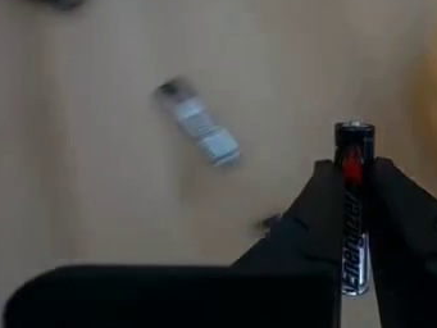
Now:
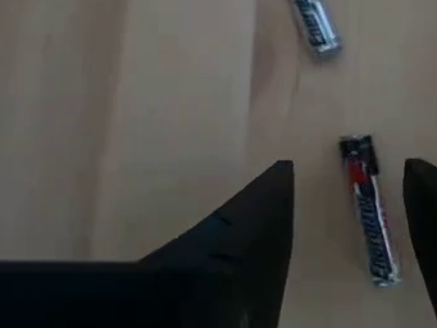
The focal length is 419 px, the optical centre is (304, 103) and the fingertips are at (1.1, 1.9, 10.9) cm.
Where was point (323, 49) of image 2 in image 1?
[219, 163]
